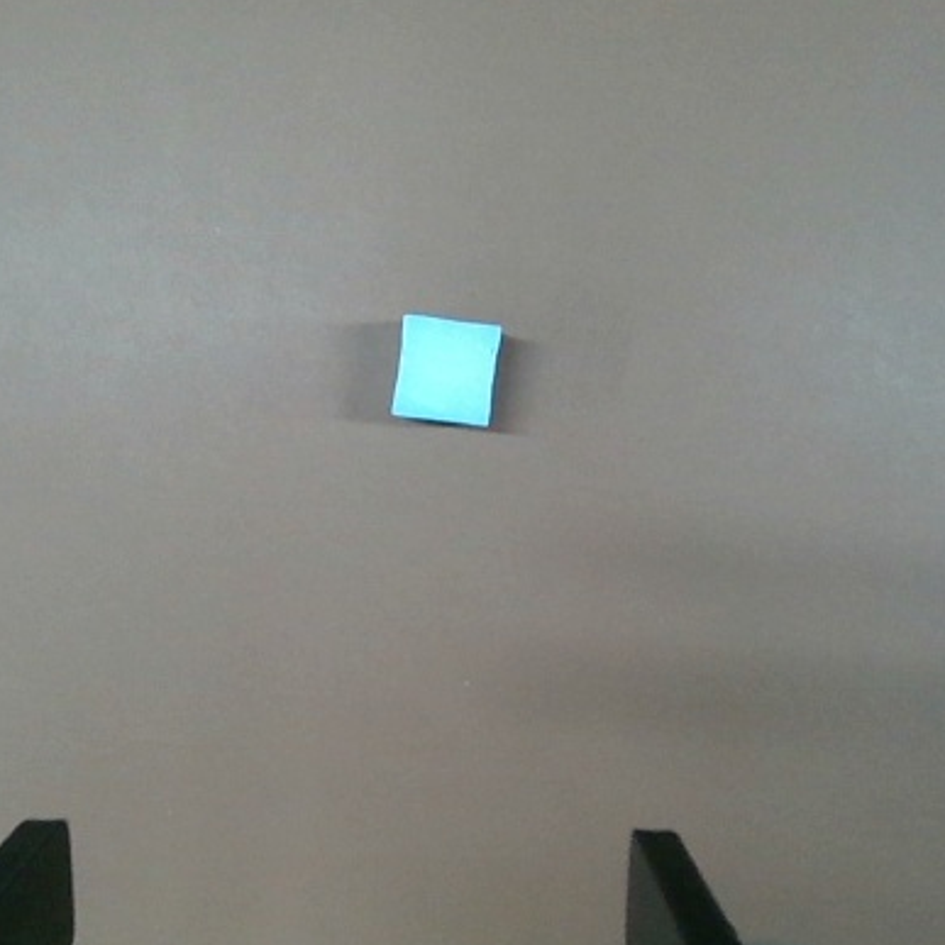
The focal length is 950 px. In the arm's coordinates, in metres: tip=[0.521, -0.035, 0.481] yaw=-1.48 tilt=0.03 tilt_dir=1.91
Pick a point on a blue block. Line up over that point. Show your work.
Blue block: pixel (448, 372)
Going straight down, the gripper lands at: (415, 548)
Error right in the picture ≈ 0.023 m
Error up in the picture ≈ 0.115 m
Picture right, in the arm's axes = (cos(yaw), sin(yaw)) = (cos(-1.48), sin(-1.48)) = (0.091, -0.996)
Picture up, in the arm's axes = (-sin(yaw), cos(yaw)) = (0.996, 0.091)
Move = error right · picture right + error up · picture up = 0.023 · (0.091, -0.996) + 0.115 · (0.996, 0.091) = (0.117, -0.012) m
Target = tip + move = (0.521, -0.035) + (0.117, -0.012) = (0.638, -0.047) m
Length of the move = √(0.117² + (-0.012)²) = 0.118 m
Lined up before the move (within 0.02 m)? 0.118 ≥ 0.02, so no
